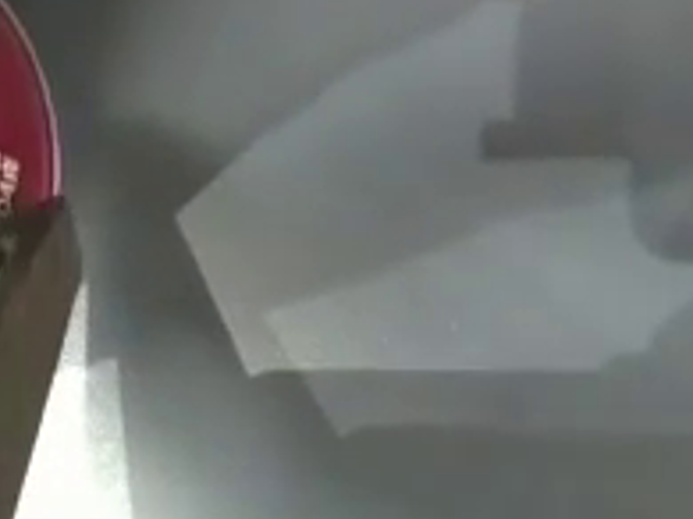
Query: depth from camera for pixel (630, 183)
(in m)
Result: 0.148
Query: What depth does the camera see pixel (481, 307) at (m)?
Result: 0.146
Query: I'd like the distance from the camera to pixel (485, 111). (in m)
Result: 0.149
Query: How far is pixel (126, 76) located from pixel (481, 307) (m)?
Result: 0.055
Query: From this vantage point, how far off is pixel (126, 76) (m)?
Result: 0.154
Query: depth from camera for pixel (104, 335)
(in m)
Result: 0.152
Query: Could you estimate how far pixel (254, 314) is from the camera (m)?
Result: 0.148
